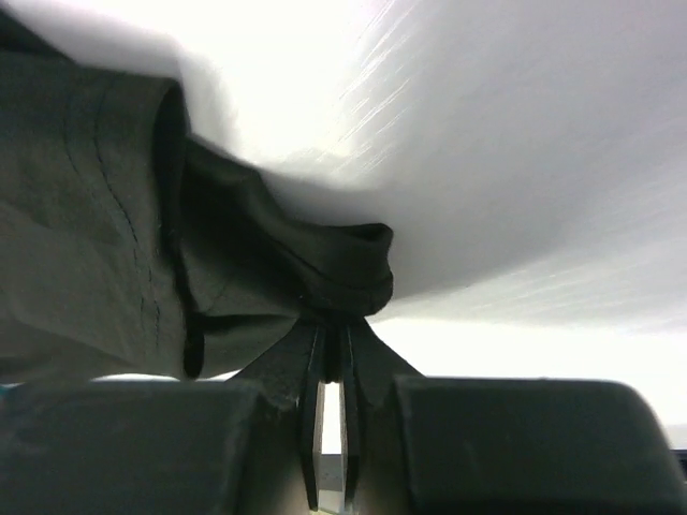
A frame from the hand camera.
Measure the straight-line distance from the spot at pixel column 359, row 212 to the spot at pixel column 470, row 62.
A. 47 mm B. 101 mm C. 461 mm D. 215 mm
A
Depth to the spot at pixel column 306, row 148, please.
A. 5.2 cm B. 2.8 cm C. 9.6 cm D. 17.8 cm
C
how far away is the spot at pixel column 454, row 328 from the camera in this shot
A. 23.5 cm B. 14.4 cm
B
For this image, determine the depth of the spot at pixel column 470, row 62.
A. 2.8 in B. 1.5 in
A
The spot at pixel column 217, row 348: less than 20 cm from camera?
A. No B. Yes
B
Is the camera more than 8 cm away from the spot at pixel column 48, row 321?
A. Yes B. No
A
